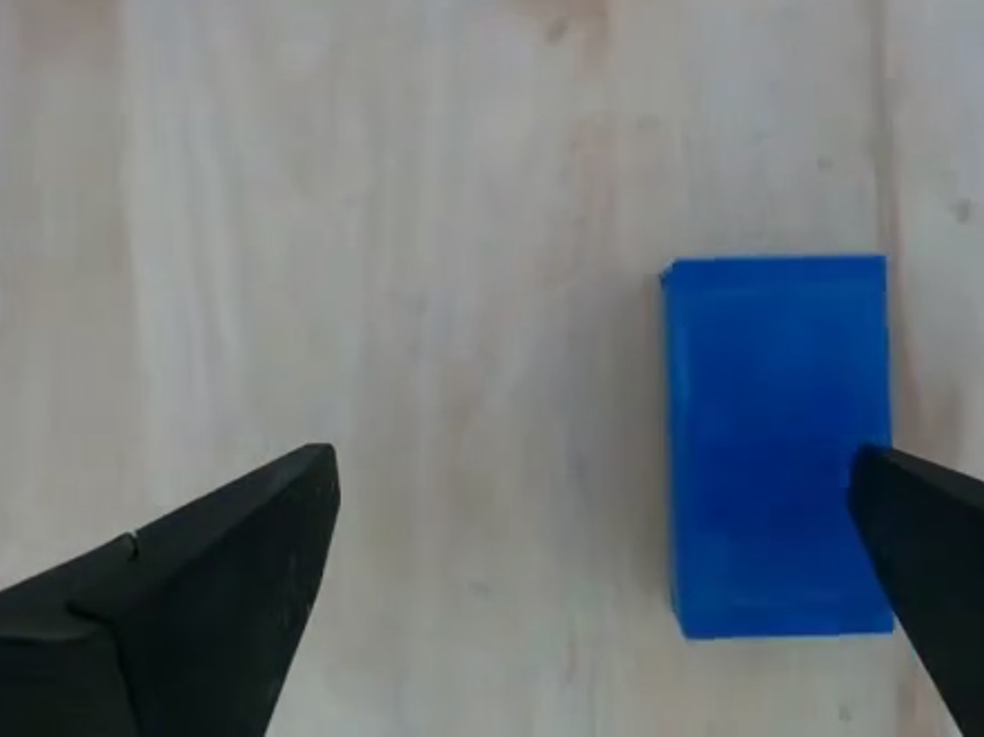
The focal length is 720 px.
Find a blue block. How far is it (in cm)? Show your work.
Pixel: (778, 335)
Edges: (773, 259), (785, 635)
Size in the image = √((785 - 773)² + (635 - 259)²) = 376 px
True size ≈ 5.5 cm
Depth = focal length × true size / size in the image = 720 × 5.5 / 376 = 10.5 cm
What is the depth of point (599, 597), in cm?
12.7
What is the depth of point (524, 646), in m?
0.13
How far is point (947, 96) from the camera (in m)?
0.12
